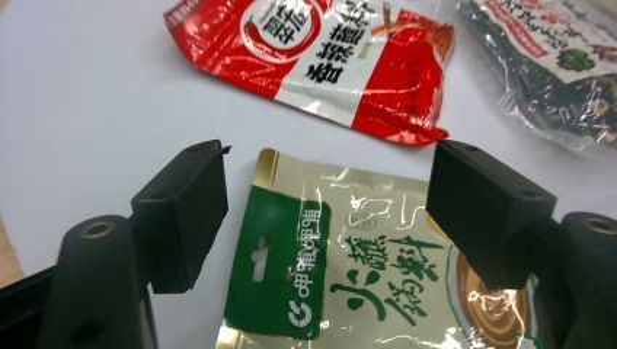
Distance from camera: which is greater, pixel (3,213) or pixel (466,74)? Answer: pixel (466,74)
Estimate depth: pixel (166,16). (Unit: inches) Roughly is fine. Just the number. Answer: 9
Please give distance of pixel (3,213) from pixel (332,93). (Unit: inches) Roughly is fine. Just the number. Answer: 8
